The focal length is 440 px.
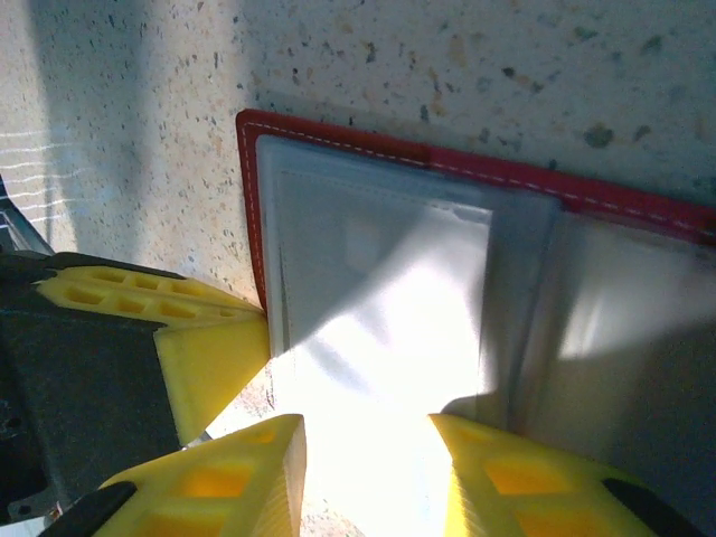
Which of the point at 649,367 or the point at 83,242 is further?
the point at 83,242

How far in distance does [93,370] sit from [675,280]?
4.69 inches

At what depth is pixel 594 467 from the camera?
0.216ft

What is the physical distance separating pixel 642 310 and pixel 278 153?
7.7 cm

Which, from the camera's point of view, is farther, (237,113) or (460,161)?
(237,113)

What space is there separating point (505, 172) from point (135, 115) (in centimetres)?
15.8

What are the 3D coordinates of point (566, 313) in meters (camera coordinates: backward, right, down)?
(-0.071, 0.034, 0.007)

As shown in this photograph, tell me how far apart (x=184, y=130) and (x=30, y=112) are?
0.725 ft

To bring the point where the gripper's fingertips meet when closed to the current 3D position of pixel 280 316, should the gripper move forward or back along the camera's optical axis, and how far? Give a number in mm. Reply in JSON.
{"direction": "forward", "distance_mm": 29}

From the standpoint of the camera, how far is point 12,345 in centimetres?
9.8

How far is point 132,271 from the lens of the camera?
0.466 ft

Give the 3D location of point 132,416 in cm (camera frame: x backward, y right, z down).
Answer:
(-11.0, -5.8, 3.6)

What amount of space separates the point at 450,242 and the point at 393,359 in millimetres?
33

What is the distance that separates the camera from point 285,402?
0.14m

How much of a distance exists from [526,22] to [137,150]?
16.7cm

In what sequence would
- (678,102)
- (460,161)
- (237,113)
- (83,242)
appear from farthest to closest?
(83,242)
(237,113)
(460,161)
(678,102)

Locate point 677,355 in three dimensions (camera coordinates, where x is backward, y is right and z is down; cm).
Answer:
(-6.3, 4.6, 1.2)

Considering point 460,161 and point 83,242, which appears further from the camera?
point 83,242

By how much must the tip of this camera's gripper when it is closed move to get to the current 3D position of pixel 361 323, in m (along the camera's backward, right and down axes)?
(-0.006, -0.001, -0.023)

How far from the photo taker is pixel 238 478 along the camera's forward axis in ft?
0.23

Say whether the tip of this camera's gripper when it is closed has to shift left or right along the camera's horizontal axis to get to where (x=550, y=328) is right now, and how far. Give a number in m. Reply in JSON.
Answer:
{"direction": "right", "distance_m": 0.031}

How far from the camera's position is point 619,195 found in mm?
62

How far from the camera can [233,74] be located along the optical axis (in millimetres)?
119

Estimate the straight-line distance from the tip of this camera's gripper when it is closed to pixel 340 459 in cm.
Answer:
4.0

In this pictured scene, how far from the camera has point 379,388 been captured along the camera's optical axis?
0.10m

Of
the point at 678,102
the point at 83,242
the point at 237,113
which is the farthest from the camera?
the point at 83,242

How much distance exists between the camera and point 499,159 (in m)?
0.07
